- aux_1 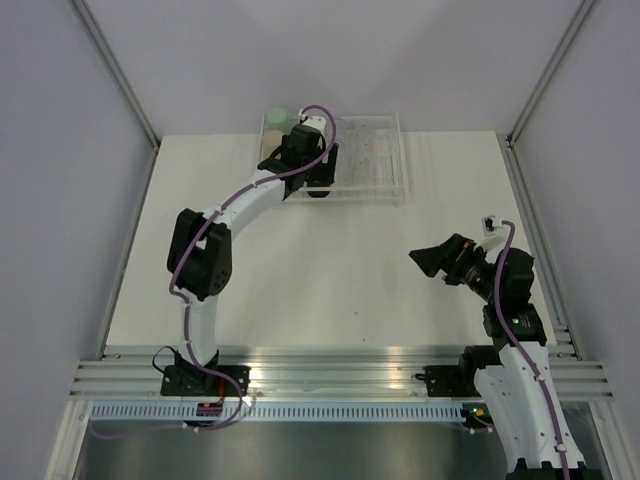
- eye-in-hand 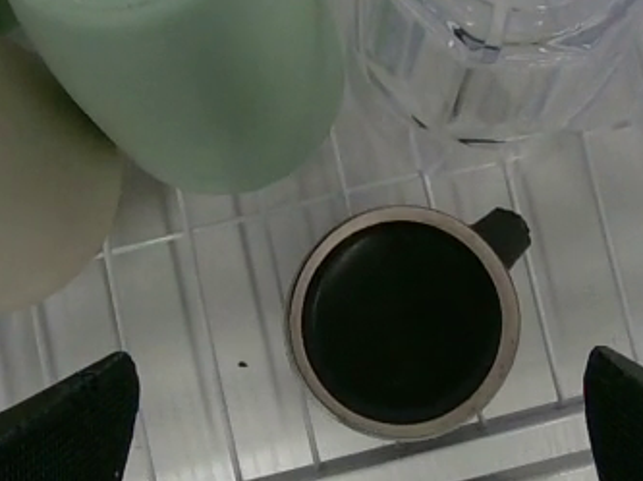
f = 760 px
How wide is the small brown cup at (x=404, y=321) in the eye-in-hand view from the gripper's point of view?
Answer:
approximately 5.0 cm
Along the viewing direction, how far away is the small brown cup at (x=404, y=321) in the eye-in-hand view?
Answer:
approximately 16.7 cm
